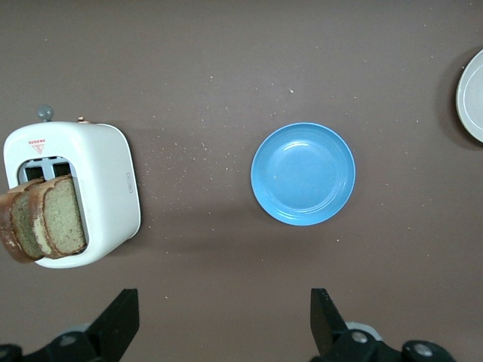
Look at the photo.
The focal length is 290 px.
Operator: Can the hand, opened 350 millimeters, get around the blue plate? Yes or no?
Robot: yes
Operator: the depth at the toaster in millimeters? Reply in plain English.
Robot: Estimated at 456 millimeters.
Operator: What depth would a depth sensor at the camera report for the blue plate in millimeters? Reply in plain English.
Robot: 573 millimeters or so.
